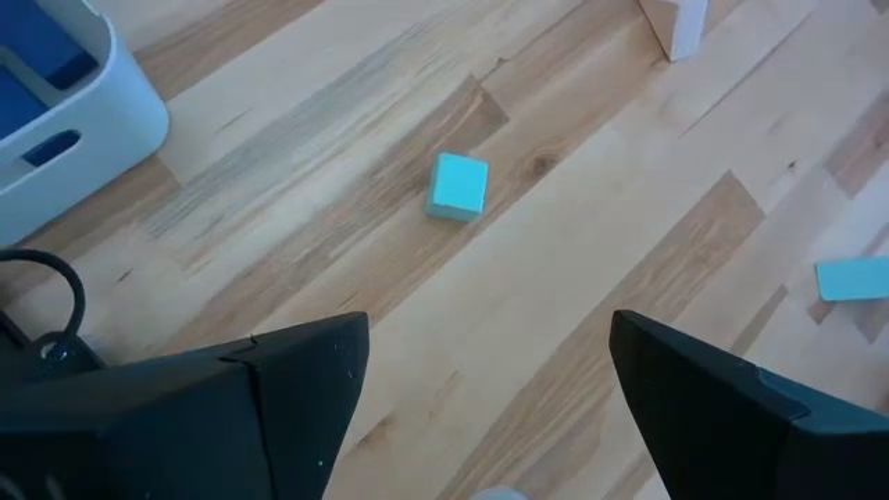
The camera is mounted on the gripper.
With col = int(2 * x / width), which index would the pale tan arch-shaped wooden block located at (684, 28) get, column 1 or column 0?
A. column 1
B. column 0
A. column 1
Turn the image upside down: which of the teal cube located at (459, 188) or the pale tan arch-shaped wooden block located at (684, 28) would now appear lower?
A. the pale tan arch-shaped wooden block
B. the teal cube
A. the pale tan arch-shaped wooden block
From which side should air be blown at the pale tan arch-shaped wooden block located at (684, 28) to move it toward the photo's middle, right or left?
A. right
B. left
A. right
